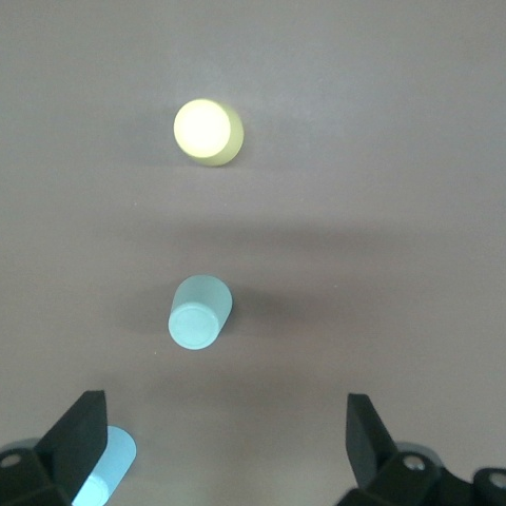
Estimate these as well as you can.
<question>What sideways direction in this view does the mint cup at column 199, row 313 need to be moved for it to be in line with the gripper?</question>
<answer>Right</answer>
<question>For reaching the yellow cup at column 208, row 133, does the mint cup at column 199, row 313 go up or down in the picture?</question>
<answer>Up</answer>
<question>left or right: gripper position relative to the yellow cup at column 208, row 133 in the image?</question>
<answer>Right</answer>
